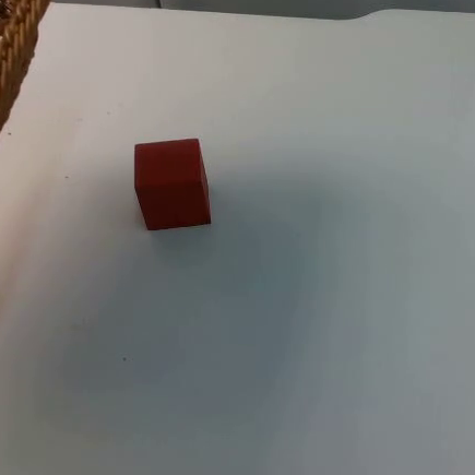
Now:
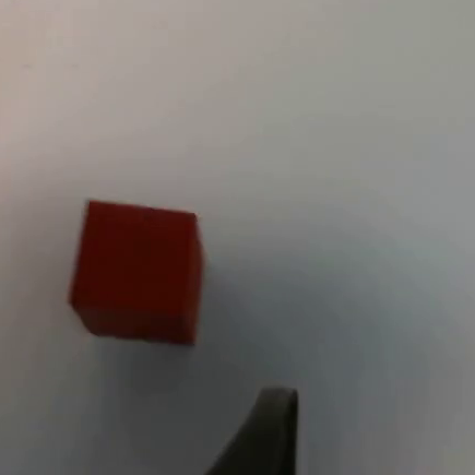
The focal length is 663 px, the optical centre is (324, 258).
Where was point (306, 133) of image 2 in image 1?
[255, 116]
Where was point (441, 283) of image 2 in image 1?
[358, 169]
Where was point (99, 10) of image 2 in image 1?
[112, 84]
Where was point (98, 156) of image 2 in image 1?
[130, 150]
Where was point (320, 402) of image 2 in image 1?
[297, 236]
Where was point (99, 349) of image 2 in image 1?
[156, 237]
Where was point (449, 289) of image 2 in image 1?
[364, 171]
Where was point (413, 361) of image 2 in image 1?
[350, 207]
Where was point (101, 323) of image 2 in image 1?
[154, 209]
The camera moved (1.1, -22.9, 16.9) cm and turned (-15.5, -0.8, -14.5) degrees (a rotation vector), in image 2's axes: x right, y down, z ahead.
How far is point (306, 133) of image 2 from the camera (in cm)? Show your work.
In image 1: (255, 116)
Lens distortion: small
Corrected for the turn = (255, 116) rotated by (15.5, 0.8, 14.5) degrees = (323, -100)
Parallax in y = -100 − 133 = -233 px
Pixels from centre = -100 − 258 = -358 px
Depth = (focal length × move down − pixels from centre × move ahead) / parallax = (663 × (-22.9) − (-358) × 16.9) / (-233) = (-15182.7 − (-6050.2)) / (-233) = -9132.5 / (-233) = 39.2 cm
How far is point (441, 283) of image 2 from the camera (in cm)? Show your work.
In image 1: (358, 169)
Lens distortion: small
Corrected for the turn = (358, 169) rotated by (15.5, 0.8, 14.5) degrees = (417, -10)
Parallax in y = -10 − 283 = -293 px
Pixels from centre = -10 − 258 = -268 px
Depth = (focal length × move down − pixels from centre × move ahead) / parallax = (663 × (-22.9) − (-268) × 16.9) / (-293) = (-15182.7 − (-4529.2)) / (-293) = -10653.5 / (-293) = 36.4 cm
